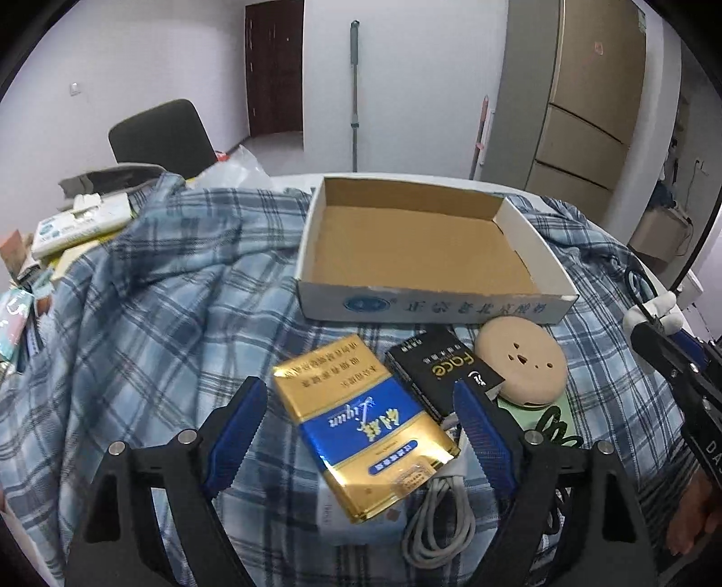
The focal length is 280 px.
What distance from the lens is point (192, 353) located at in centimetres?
17.2

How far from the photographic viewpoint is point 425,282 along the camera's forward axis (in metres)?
0.25

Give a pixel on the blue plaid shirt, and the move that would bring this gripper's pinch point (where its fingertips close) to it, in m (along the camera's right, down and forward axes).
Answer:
(158, 316), offset (-0.165, -0.025, 0.053)

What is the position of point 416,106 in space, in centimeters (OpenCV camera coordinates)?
(27.0, -95.7, 107.1)

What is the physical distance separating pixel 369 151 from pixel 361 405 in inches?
54.75

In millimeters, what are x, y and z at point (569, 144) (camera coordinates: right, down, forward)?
(808, -623, 707)

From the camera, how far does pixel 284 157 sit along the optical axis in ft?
8.60

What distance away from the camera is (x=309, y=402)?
12.3cm

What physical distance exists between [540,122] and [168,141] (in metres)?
1.29

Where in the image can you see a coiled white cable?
[440, 515]

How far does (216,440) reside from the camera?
66 mm

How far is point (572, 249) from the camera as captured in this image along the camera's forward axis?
0.30 meters

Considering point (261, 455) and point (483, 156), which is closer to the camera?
point (261, 455)

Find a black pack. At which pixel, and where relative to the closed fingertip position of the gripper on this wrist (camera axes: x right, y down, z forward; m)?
[433, 375], offset (0.043, 0.006, 0.024)

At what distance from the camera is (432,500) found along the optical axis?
0.394 ft

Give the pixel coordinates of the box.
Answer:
[429, 307]

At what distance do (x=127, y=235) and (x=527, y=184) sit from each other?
1.21 metres

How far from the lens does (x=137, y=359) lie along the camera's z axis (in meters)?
0.17

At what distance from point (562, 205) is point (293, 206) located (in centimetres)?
49.7

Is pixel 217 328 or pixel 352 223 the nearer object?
pixel 217 328

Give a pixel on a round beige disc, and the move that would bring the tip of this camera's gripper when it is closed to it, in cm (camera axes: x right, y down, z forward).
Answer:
[524,366], offset (11.3, 0.8, 3.5)

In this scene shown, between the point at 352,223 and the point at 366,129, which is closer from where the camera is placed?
the point at 352,223
